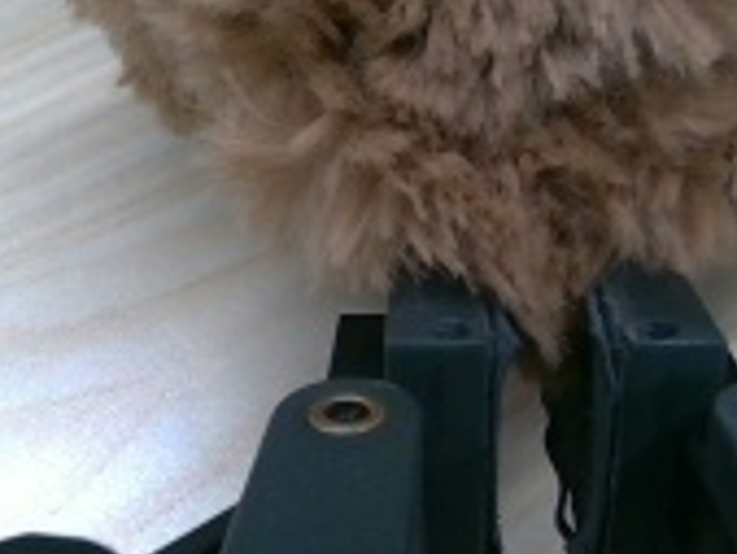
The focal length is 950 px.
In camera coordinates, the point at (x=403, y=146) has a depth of 8.4 centimetres.
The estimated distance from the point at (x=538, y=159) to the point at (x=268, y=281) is 7.0 centimetres.
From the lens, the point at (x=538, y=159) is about 8.5 centimetres away.
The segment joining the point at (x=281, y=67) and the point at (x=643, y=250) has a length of 3.8 centimetres.
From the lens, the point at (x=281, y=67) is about 8.3 centimetres away.
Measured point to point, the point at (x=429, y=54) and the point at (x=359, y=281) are 2.3 centimetres apart.
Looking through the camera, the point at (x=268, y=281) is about 14.6 centimetres away.
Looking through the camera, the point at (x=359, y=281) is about 9.1 centimetres away.
